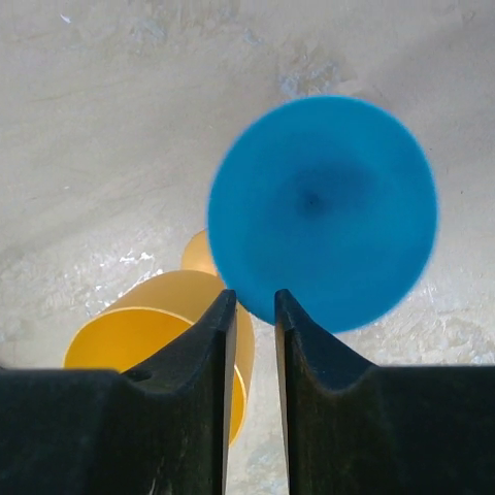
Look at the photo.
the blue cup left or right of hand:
right
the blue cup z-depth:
7 inches
